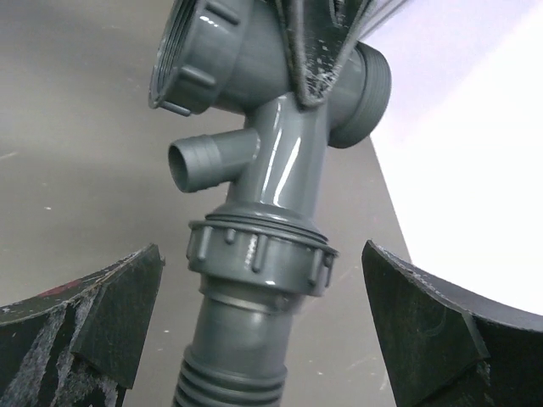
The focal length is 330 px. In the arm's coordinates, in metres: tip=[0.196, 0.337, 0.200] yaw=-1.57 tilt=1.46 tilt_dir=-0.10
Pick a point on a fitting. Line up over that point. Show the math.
Fitting: at (284, 144)
Where the gripper would land: (263, 251)
Error right in the picture ≈ -0.013 m (measured in the arm's xy plane; from this camera angle, the point appears right of the landing spot)
Error up in the picture ≈ 0.037 m
Picture right, in the arm's axes = (cos(yaw), sin(yaw)) = (cos(-1.57), sin(-1.57)) = (0.001, -1.000)
Picture up, in the arm's axes = (-sin(yaw), cos(yaw)) = (1.000, 0.001)
Move = error right · picture right + error up · picture up = -0.013 · (0.001, -1.000) + 0.037 · (1.000, 0.001) = (0.037, 0.013) m
Target = tip + move = (0.196, 0.337) + (0.037, 0.013) = (0.233, 0.350) m
Distance to move = √(0.037² + 0.013²) = 0.039 m
Lined up before the move (within 0.02 m)? 0.039 ≥ 0.02, so no
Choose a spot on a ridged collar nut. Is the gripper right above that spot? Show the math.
Ridged collar nut: at (260, 255)
Where the gripper would land: (263, 251)
Error right in the picture ≈ -0.016 m
Error up in the picture ≈ -0.012 m
Picture right, in the arm's axes = (cos(yaw), sin(yaw)) = (cos(-1.57), sin(-1.57)) = (0.001, -1.000)
Picture up, in the arm's axes = (-sin(yaw), cos(yaw)) = (1.000, 0.001)
Move = error right · picture right + error up · picture up = -0.016 · (0.001, -1.000) + (-0.012) · (1.000, 0.001) = (-0.012, 0.016) m
Target = tip + move = (0.196, 0.337) + (-0.012, 0.016) = (0.184, 0.353) m
Distance to move = √((-0.012)² + 0.016²) = 0.02000 m
Lined up (within 0.02 m)? 0.02000 ≥ 0.02, so no
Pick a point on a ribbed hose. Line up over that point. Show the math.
Ribbed hose: at (228, 381)
Where the gripper would land: (263, 251)
Error right in the picture ≈ -0.008 m
Error up in the picture ≈ -0.052 m
Picture right, in the arm's axes = (cos(yaw), sin(yaw)) = (cos(-1.57), sin(-1.57)) = (0.001, -1.000)
Picture up, in the arm's axes = (-sin(yaw), cos(yaw)) = (1.000, 0.001)
Move = error right · picture right + error up · picture up = -0.008 · (0.001, -1.000) + (-0.052) · (1.000, 0.001) = (-0.052, 0.008) m
Target = tip + move = (0.196, 0.337) + (-0.052, 0.008) = (0.144, 0.345) m
Distance to move = √((-0.052)² + 0.008²) = 0.053 m
Lined up before the move (within 0.02 m)? 0.053 ≥ 0.02, so no
